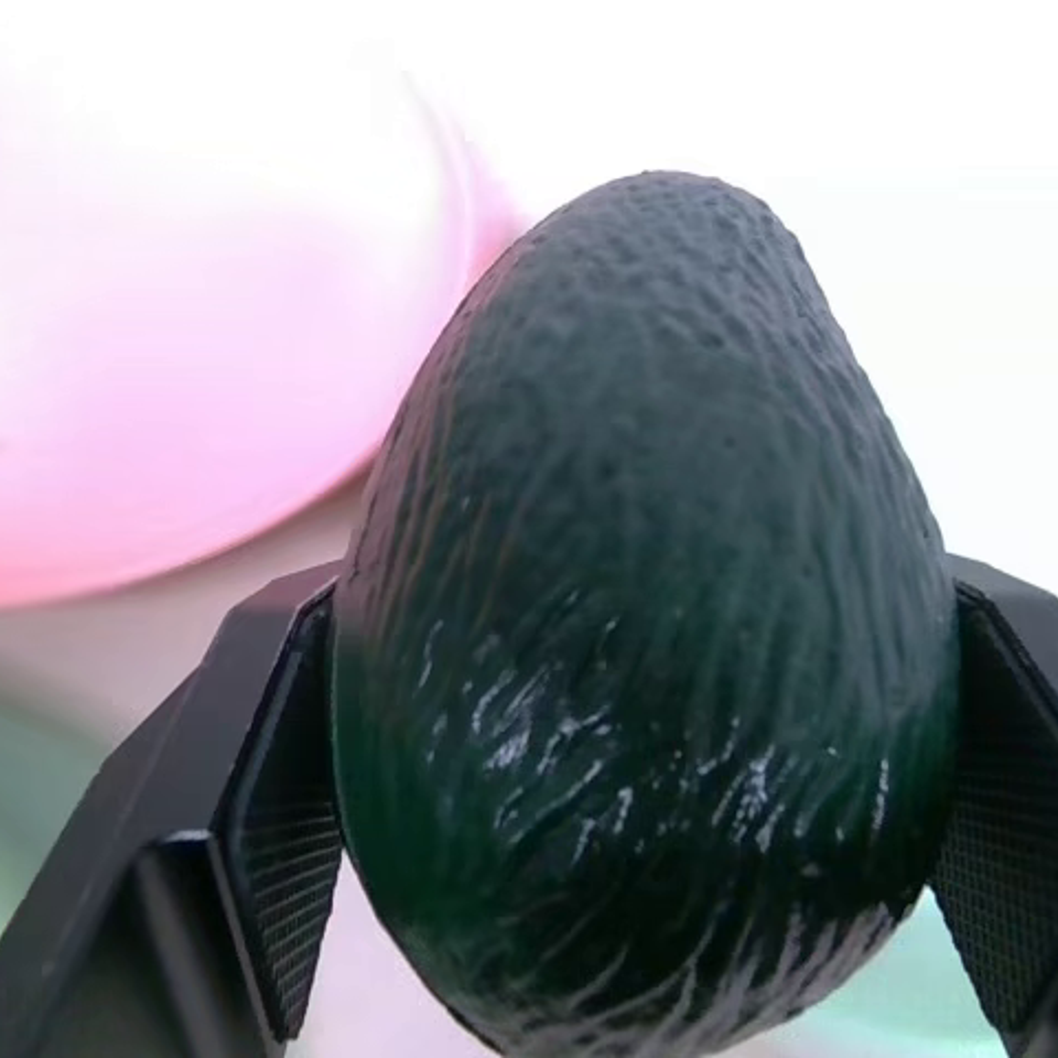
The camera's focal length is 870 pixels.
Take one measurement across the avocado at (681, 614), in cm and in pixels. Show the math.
Actual size ~ 5.0 cm
Edge pixels: (336, 614), (953, 614)
Size in the image = 953 - 336 = 617 px
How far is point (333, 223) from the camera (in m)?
0.216
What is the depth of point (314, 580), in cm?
8.1
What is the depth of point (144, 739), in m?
0.063
